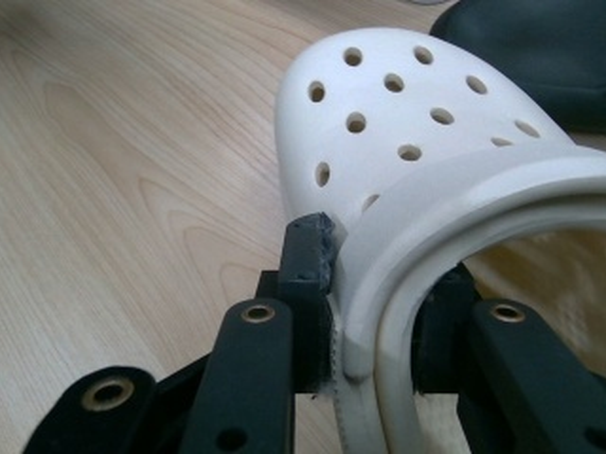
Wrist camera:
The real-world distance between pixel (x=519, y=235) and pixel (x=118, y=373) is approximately 0.070 m.
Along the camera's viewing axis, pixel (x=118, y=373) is 0.062 m out.
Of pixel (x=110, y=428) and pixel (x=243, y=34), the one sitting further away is pixel (x=243, y=34).
